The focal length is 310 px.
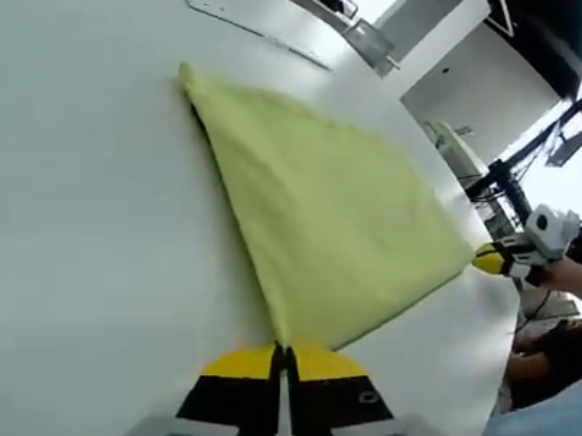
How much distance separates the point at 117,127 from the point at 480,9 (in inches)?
200.22

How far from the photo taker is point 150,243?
0.123 meters

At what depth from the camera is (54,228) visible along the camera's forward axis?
0.095 metres

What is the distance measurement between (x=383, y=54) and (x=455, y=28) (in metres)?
2.112

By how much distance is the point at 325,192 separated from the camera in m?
0.220

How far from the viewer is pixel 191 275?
0.128 meters

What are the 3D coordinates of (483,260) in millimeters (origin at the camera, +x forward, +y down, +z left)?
(386, 63, -286)

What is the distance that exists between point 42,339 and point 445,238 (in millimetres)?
387

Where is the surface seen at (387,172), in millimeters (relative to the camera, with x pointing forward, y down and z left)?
(329, -51, -109)

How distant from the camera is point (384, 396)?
15.5cm

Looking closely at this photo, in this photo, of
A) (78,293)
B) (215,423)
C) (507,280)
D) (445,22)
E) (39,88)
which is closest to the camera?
(215,423)

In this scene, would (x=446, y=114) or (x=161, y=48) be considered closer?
(x=161, y=48)

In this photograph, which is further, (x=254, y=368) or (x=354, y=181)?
(x=354, y=181)

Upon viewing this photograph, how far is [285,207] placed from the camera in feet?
0.576

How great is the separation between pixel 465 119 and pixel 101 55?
5161 mm

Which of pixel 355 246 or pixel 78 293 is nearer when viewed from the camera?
pixel 78 293

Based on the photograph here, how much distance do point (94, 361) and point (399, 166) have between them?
376 millimetres

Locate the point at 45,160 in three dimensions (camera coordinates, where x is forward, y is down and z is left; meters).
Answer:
(0.105, -0.026, 0.113)

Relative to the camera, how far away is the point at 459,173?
2162 millimetres

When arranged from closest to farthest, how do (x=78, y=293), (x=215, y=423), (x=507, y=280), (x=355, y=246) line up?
(x=215, y=423) → (x=78, y=293) → (x=355, y=246) → (x=507, y=280)

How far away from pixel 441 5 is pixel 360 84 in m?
4.126

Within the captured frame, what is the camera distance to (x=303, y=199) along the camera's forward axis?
0.638 ft

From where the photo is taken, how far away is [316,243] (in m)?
0.178
